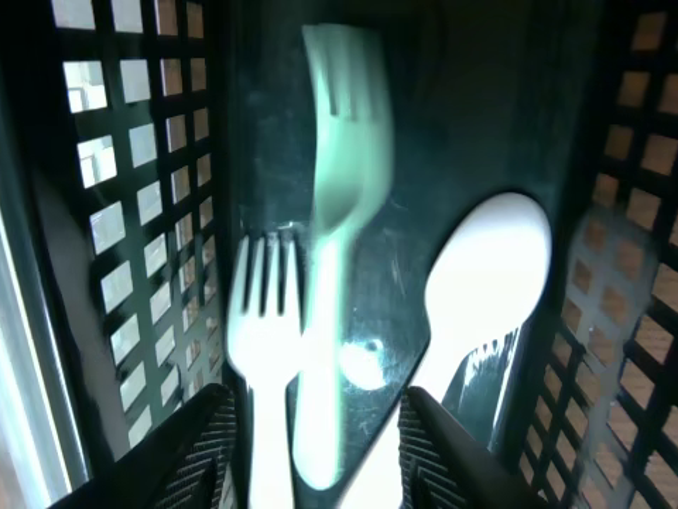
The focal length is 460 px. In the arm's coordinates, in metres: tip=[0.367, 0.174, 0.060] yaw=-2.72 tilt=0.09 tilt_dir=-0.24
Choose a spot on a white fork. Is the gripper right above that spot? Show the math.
White fork: at (263, 332)
Going straight down, the gripper lands at: (327, 290)
Gap right in the image ≈ -0.021 m
Gap up in the image ≈ -0.016 m
Image right, in the arm's axes = (cos(yaw), sin(yaw)) = (cos(-2.72), sin(-2.72)) = (-0.912, -0.409)
Image up, in the arm's axes = (-sin(yaw), cos(yaw)) = (0.409, -0.912)
Move = gap right × image right + gap up × image up = -0.021 × (-0.912, -0.409) + (-0.016) × (0.409, -0.912) = (0.013, 0.023) m
Target = tip + move = (0.367, 0.174) + (0.013, 0.023) = (0.380, 0.197) m
Length of the move = √(0.013² + 0.023²) = 0.026 m
Lined up (within 0.02 m)? 0.026 ≥ 0.02, so no
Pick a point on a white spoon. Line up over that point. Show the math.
White spoon: at (492, 266)
Going straight down, the gripper lands at: (327, 290)
Gap right in the image ≈ 0.051 m
Gap up in the image ≈ 0.011 m
Image right, in the arm's axes = (cos(yaw), sin(yaw)) = (cos(-2.72), sin(-2.72)) = (-0.912, -0.409)
Image up, in the arm's axes = (-sin(yaw), cos(yaw)) = (0.409, -0.912)
Move = gap right × image right + gap up × image up = 0.051 × (-0.912, -0.409) + 0.011 × (0.409, -0.912) = (-0.042, -0.031) m
Target = tip + move = (0.367, 0.174) + (-0.042, -0.031) = (0.325, 0.143) m
Length of the move = √((-0.042)² + (-0.031)²) = 0.052 m
Lined up before the move (within 0.02 m)? 0.052 ≥ 0.02, so no
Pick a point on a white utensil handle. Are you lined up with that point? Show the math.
White utensil handle: at (271, 478)
Going straight down, the gripper lands at: (327, 290)
Gap right in the image ≈ -0.020 m
Gap up in the image ≈ -0.082 m
Image right, in the arm's axes = (cos(yaw), sin(yaw)) = (cos(-2.72), sin(-2.72)) = (-0.912, -0.409)
Image up, in the arm's axes = (-sin(yaw), cos(yaw)) = (0.409, -0.912)
Move = gap right × image right + gap up × image up = -0.020 × (-0.912, -0.409) + (-0.082) × (0.409, -0.912) = (-0.015, 0.083) m
Target = tip + move = (0.367, 0.174) + (-0.015, 0.083) = (0.352, 0.257) m
Length of the move = √((-0.015)² + 0.083²) = 0.084 m
Lined up (within 0.02 m)? 0.084 ≥ 0.02, so no
